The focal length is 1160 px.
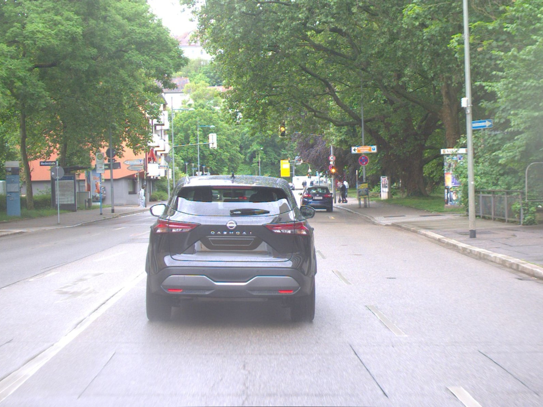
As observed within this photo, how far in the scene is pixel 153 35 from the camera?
49.1 meters

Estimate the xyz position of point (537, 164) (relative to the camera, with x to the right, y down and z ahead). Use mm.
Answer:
(8026, -1170, 35160)

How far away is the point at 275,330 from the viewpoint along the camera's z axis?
11.6 meters

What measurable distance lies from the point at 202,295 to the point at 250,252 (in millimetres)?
635

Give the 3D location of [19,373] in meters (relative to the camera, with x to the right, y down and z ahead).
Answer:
(-1.95, 1.31, 8.99)

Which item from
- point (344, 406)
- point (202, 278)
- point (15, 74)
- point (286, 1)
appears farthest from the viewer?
point (286, 1)

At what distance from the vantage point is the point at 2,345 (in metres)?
10.7

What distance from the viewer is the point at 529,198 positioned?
3375cm

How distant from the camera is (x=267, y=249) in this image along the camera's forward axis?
11498mm

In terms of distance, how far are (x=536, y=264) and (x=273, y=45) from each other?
46.1m

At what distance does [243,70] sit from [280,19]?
570 cm

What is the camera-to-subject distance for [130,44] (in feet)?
162

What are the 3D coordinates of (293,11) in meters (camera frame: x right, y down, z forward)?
(1.05, -9.16, 55.87)

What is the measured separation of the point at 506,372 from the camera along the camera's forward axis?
368 inches

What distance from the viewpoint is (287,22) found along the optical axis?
5683 centimetres

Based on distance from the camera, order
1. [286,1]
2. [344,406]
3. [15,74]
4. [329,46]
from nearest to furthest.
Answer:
[344,406]
[15,74]
[286,1]
[329,46]

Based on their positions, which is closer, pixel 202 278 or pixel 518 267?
pixel 202 278

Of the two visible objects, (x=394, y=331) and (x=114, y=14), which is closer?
(x=394, y=331)

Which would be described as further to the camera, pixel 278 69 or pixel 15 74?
pixel 278 69

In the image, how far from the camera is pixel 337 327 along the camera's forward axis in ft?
39.3

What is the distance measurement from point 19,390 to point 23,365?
44.4 inches

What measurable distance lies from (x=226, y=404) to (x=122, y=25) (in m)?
40.2

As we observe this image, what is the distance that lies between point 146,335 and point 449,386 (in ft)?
12.2
